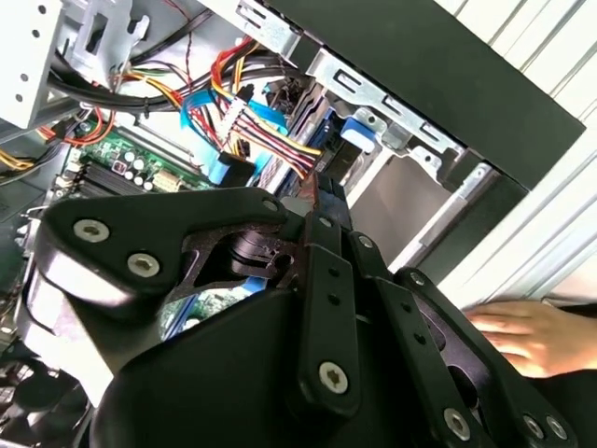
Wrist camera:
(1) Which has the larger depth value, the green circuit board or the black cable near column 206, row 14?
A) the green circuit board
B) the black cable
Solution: A
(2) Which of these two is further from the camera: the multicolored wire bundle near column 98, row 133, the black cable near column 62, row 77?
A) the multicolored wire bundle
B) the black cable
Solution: A
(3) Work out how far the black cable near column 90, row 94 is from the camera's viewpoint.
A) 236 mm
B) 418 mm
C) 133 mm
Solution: A
